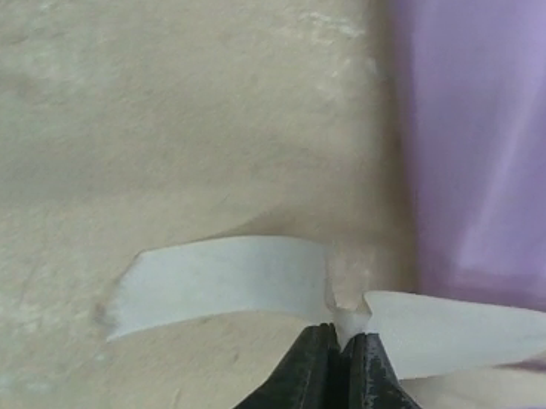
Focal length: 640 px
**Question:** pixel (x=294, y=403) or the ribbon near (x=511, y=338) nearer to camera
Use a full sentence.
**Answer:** Comparing how far pixel (x=294, y=403) and the ribbon near (x=511, y=338) are from the camera, the nearer is pixel (x=294, y=403).

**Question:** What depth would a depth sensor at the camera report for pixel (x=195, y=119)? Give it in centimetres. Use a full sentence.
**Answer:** From the lens, pixel (x=195, y=119) is about 18.9 centimetres away.

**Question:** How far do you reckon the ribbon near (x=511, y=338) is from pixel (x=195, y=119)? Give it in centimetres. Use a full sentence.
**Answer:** The Euclidean distance from the ribbon near (x=511, y=338) to pixel (x=195, y=119) measures 12.5 centimetres.

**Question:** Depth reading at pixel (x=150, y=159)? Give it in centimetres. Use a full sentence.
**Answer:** The depth of pixel (x=150, y=159) is 19.1 centimetres.

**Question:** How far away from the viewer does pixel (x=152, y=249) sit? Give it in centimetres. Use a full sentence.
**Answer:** Relative to the camera, pixel (x=152, y=249) sits at a depth of 19.9 centimetres.

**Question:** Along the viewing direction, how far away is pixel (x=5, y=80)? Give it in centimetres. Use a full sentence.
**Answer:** The camera depth at pixel (x=5, y=80) is 18.2 centimetres.

